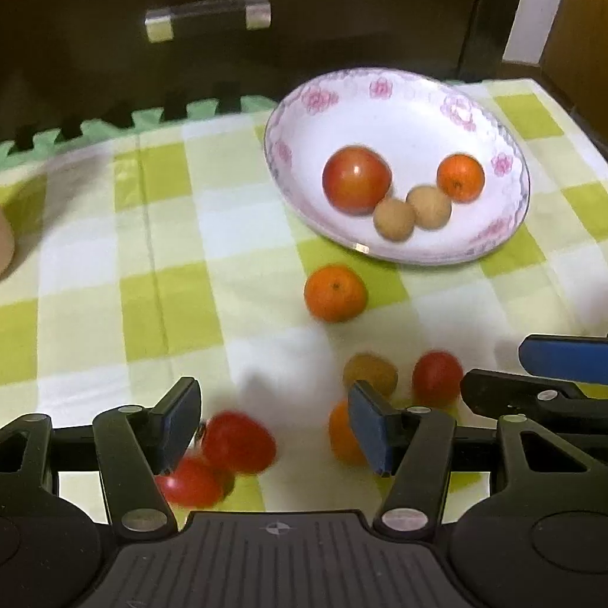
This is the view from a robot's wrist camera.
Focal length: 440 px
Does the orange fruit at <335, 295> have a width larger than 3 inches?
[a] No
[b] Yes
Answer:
[a]
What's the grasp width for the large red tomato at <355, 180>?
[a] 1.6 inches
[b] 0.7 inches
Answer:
[a]
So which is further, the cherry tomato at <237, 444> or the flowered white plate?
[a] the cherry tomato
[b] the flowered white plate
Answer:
[b]
